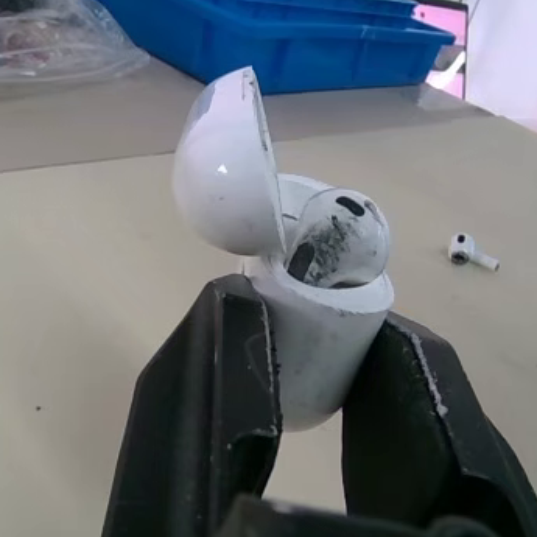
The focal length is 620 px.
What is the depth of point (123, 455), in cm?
6.7
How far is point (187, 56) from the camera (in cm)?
46.8
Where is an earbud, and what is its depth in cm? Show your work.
Location: (340, 251)
Edge pixels: (337, 189), (337, 287)
Apparent span = 287 - 189 = 98 px
Physical span ~ 1.3 cm
Depth = focal length * physical span / apparent span = 620 * 1.3 / 98 = 8.2 cm
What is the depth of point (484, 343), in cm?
26.2
